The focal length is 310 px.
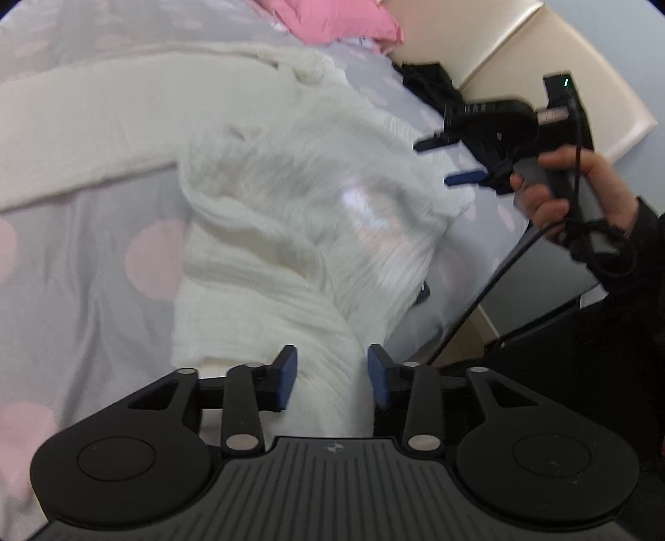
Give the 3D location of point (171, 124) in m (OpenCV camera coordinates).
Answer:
(-0.174, -0.161, 0.264)

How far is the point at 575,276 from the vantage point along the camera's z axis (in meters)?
0.786

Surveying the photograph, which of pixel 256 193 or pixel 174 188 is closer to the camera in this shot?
pixel 174 188

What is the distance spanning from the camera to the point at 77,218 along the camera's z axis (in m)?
0.173

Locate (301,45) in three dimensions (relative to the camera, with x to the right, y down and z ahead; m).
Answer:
(-0.080, -0.536, 0.570)

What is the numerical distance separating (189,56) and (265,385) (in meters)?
0.493

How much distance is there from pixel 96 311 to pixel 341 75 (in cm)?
58.3

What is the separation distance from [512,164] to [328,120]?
27.1cm

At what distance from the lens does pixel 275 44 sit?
1.671 feet

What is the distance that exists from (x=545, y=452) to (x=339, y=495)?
1.75 inches

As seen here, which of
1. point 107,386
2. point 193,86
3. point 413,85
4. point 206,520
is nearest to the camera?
point 206,520

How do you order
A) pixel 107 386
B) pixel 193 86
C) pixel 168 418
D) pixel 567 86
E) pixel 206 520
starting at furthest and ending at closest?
pixel 193 86
pixel 567 86
pixel 107 386
pixel 168 418
pixel 206 520

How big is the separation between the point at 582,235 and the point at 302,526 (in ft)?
0.772

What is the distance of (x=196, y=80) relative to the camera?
0.321 meters

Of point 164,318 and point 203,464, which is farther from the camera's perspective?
point 164,318

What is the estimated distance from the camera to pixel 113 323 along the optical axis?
16.1 cm

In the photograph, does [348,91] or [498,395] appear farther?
[348,91]

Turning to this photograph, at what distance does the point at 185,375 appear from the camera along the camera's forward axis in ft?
0.290

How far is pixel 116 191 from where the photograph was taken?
20.2 centimetres

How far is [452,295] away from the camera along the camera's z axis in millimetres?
355

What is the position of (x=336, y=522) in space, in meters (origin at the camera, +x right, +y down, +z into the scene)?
(0.000, 0.041, 0.039)

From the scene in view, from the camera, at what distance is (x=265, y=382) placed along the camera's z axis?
100mm

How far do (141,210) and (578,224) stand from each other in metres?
0.333
